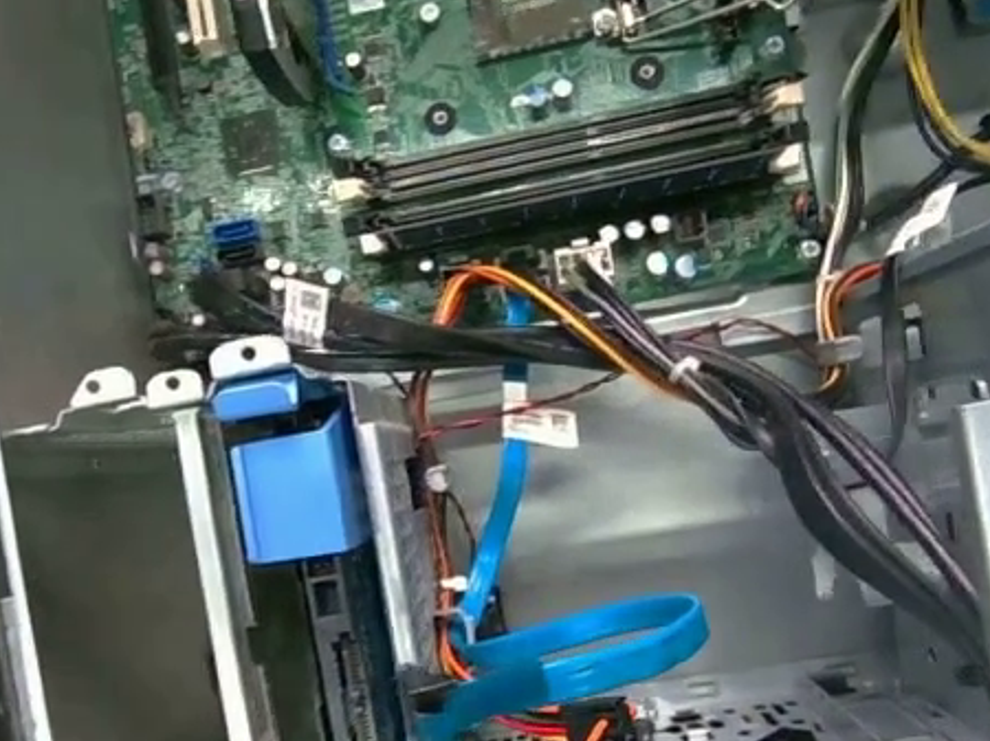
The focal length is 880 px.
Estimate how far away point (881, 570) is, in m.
0.202
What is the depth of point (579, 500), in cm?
33.6
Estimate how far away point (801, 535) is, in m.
0.323
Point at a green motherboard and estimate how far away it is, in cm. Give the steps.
Location: (467, 49)
Edge pixels: (127, 125), (776, 100)
Size in pixels = √((776 - 127)² + (125 - 100)²) = 649 px
Actual size ≈ 23.4 cm
Distance = focal length · actual size / size in pixels = 880 · 23.4 / 649 = 31.7 cm
